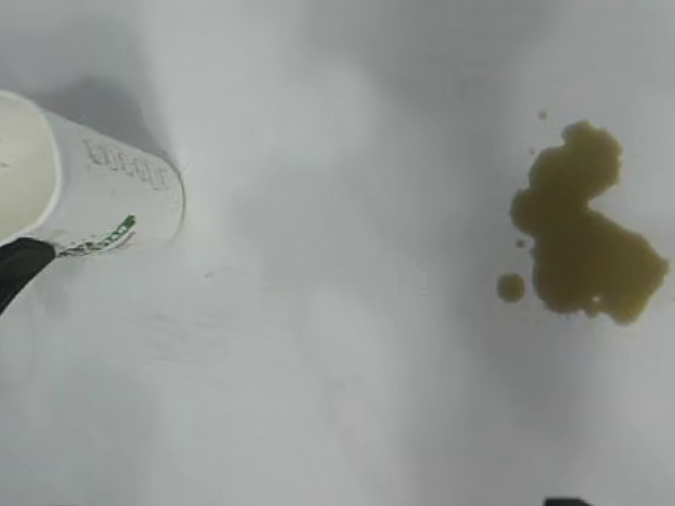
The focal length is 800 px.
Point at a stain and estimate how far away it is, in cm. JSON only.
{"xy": [580, 233], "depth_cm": 30.1}
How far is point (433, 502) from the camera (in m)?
0.36
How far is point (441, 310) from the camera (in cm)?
34.2
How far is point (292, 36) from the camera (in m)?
0.37
